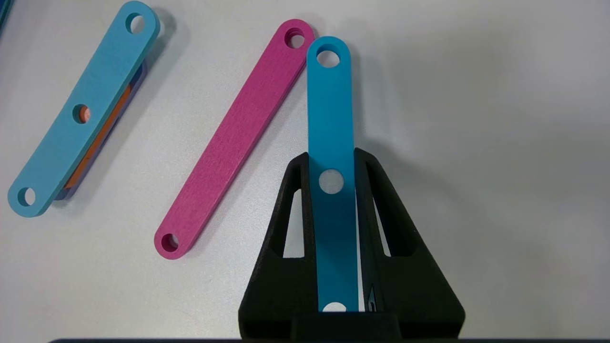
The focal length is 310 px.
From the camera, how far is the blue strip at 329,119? about 5.0 inches
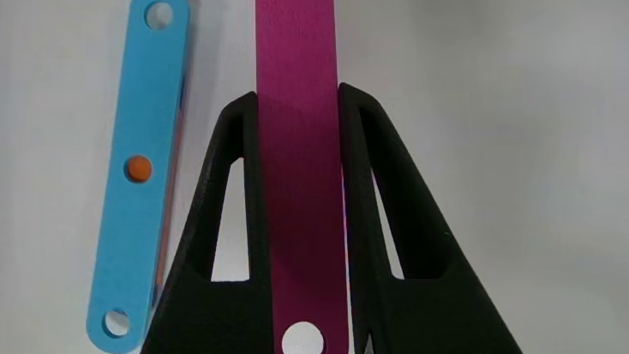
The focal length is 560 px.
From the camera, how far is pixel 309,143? about 4.9 inches
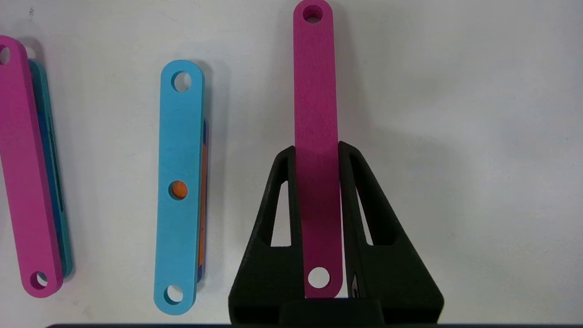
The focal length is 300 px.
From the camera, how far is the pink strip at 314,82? about 5.0 inches
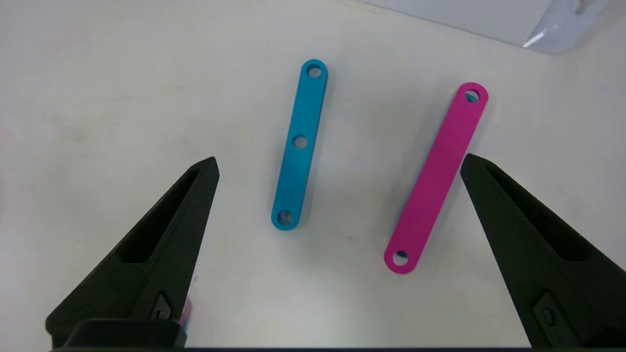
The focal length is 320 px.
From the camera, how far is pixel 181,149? about 8.7 inches
